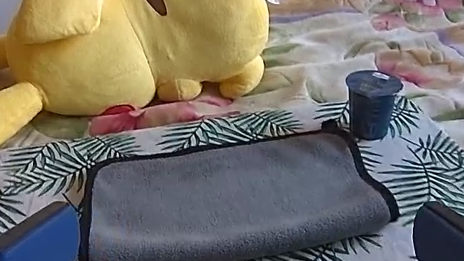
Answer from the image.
Carrying the yellow plush toy to the dark blue cup means a horizontal move to the right in the frame.
The yellow plush toy is the target; the vertical direction the dark blue cup needs to travel in the image is up.
